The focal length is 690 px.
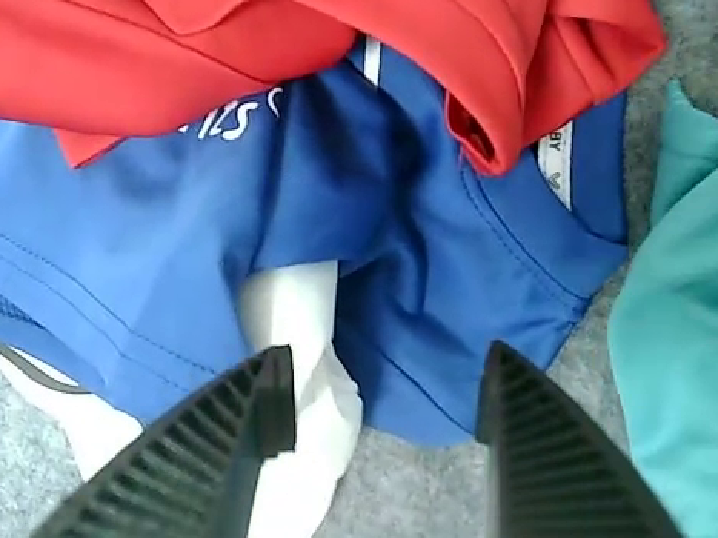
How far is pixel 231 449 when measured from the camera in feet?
0.33

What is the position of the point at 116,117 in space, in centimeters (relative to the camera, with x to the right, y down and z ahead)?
(-6.7, -4.2, 18.8)

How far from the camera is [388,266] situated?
0.763ft

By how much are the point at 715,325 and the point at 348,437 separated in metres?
0.11

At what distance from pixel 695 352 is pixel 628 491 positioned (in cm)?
12.5

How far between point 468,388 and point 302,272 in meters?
0.08

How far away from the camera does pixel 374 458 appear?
0.25 metres

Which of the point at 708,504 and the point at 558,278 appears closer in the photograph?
the point at 708,504

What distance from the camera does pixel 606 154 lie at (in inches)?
8.89

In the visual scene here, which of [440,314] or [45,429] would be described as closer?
[440,314]

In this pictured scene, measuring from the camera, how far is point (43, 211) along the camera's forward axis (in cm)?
22.6

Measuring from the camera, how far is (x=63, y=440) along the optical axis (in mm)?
282

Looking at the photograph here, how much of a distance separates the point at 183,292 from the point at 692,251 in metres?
0.14

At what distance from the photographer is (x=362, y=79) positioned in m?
0.22

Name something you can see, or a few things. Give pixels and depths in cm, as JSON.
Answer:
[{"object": "white cloth", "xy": [328, 434], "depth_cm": 20.3}, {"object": "blue shirt", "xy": [352, 215], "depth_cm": 19.4}]

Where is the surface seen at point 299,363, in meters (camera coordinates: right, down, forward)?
(-0.015, 0.024, 0.179)

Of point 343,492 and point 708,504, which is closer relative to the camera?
point 708,504

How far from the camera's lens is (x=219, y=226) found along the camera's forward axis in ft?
0.57
